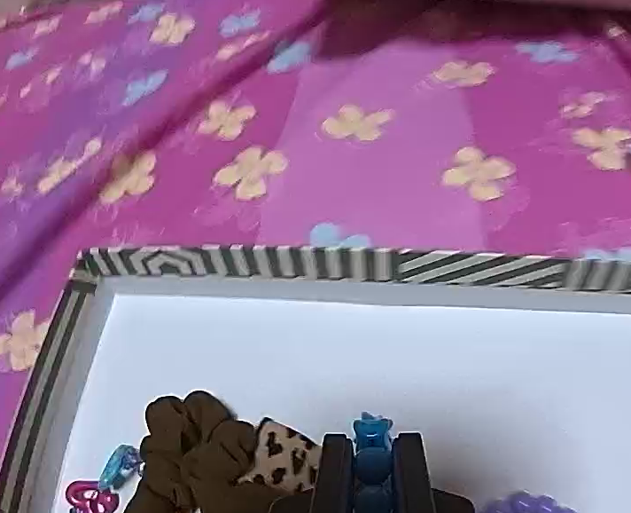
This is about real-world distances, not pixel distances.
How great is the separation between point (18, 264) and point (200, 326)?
0.416 feet

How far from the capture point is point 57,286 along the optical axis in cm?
28.5

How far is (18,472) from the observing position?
0.19 meters

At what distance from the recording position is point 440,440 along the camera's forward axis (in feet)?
0.66

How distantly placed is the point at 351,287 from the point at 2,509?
0.18m

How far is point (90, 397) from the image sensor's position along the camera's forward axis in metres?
0.23

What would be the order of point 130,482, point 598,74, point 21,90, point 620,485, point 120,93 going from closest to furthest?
point 620,485 < point 130,482 < point 598,74 < point 120,93 < point 21,90

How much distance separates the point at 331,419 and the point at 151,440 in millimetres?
73

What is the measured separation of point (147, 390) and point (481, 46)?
336 millimetres

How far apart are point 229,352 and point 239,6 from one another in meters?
0.36

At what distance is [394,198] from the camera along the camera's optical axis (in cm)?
29.2

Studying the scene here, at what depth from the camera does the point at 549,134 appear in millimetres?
314

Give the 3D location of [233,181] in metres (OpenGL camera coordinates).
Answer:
(-0.048, 0.044, -0.313)

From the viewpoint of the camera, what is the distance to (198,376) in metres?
0.23

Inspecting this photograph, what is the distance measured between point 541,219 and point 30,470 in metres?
0.28

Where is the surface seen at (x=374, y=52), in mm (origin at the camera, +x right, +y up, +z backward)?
(41, 154, -389)

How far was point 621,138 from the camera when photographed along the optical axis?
1.003 feet

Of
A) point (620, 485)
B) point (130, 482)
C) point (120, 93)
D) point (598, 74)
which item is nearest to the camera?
point (620, 485)

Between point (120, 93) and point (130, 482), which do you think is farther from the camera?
point (120, 93)

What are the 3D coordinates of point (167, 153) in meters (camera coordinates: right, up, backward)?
(-0.097, 0.068, -0.343)

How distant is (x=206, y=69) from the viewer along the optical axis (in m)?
0.39

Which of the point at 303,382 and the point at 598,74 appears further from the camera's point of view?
the point at 598,74

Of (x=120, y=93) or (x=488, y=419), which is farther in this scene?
(x=120, y=93)
